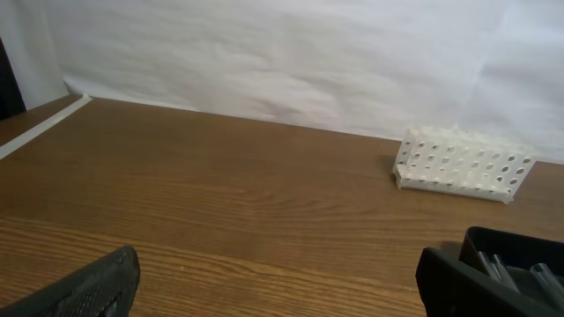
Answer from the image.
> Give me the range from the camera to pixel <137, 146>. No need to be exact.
19 in
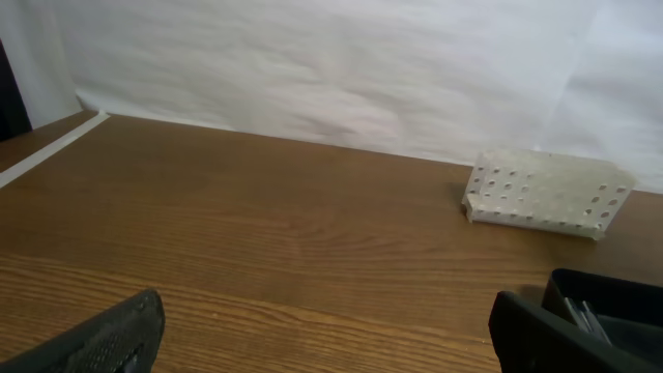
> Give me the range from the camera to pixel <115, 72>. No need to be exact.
25 in
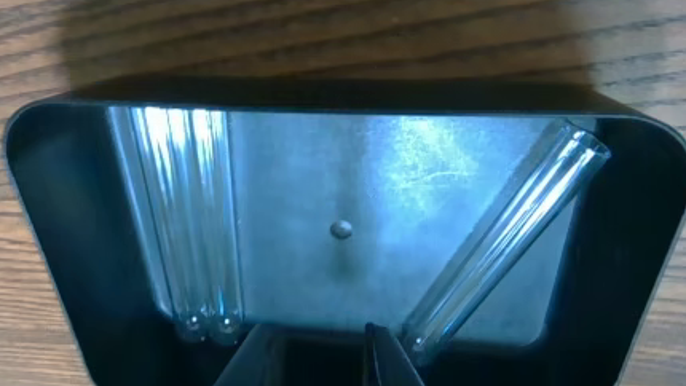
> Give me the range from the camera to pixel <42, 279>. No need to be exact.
9 in
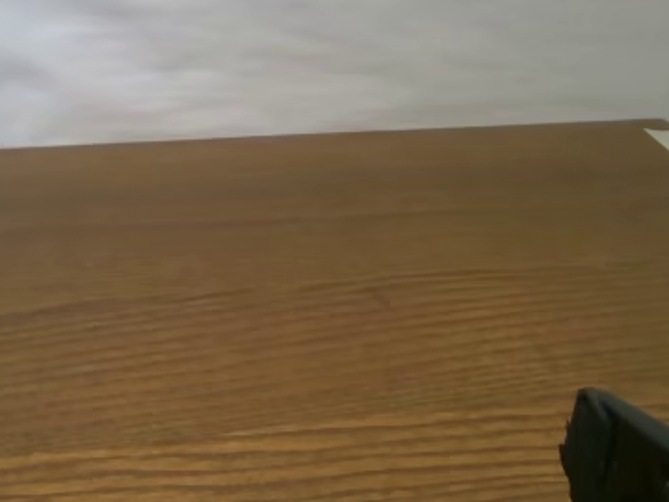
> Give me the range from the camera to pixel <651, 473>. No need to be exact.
3 in
